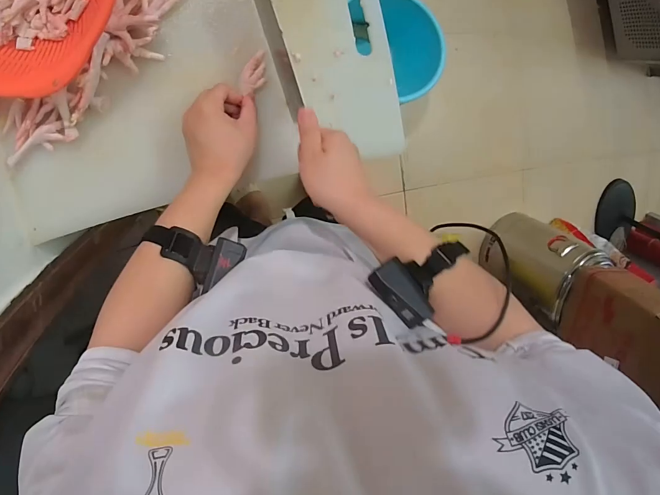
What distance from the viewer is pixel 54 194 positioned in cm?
45.7

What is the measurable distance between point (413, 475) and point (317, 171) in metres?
0.32

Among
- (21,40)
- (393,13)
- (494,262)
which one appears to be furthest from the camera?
(494,262)

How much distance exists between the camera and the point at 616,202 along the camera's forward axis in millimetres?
1921

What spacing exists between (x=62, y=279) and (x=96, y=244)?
0.19m

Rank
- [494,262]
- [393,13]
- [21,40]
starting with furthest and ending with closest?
[494,262]
[393,13]
[21,40]

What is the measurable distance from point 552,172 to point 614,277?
2.736 ft

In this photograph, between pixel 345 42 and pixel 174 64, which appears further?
pixel 345 42

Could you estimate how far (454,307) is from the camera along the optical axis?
368 mm

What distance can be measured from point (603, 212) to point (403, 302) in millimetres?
2216

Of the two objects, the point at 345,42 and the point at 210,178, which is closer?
the point at 210,178

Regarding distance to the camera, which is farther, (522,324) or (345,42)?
(345,42)

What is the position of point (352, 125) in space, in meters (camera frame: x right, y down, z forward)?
(0.034, -0.172, 0.521)

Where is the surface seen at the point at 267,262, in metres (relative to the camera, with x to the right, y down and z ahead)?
(-0.062, 0.015, 0.379)

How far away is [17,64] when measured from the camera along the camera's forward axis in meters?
0.34

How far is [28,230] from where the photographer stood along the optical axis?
45.3 cm

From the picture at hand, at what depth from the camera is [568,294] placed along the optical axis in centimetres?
116.3

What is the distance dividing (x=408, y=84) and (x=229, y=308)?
90.2 centimetres

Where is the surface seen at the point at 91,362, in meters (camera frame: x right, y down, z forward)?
(-0.215, 0.104, 0.285)

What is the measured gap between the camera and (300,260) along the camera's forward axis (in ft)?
1.28

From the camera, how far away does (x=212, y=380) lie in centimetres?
22.8

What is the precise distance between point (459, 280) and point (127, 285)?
13.13 inches

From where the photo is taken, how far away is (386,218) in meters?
0.40
